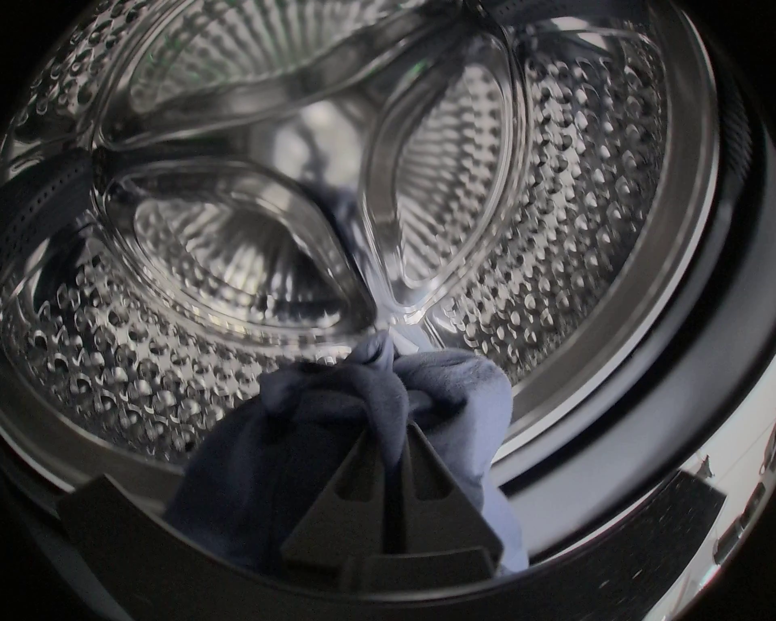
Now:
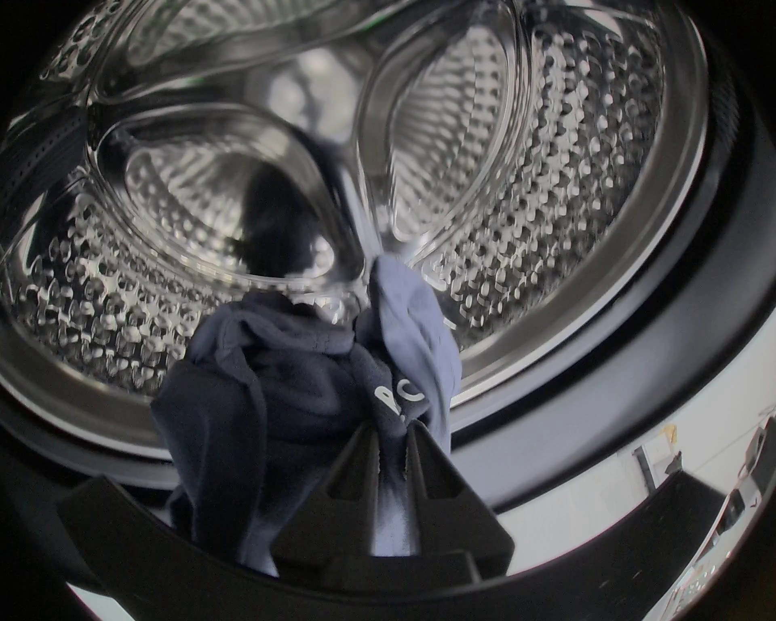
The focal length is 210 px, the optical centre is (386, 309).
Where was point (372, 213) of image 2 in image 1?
[381, 262]
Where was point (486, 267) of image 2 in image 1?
[499, 310]
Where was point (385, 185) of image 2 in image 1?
[393, 232]
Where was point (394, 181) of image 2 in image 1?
[401, 228]
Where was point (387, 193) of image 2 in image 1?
[395, 240]
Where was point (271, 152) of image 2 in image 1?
[275, 207]
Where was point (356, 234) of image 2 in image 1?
[366, 284]
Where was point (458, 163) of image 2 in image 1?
[463, 205]
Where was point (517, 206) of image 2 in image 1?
[525, 245]
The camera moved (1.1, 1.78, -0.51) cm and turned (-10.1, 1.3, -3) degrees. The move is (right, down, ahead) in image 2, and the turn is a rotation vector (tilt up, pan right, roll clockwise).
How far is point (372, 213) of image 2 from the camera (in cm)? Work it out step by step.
Same point in image 1: (381, 262)
Lens distortion: small
Corrected for the turn = (381, 262) rotated by (10.1, -1.3, 3) degrees = (379, 221)
Shift in y = 221 - 213 = 8 px, too small to triangulate
Estimated depth: about 25.6 cm
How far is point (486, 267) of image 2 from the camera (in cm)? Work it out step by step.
Same point in image 1: (499, 310)
Lens distortion: too large to triangulate
Estimated depth: about 25.4 cm
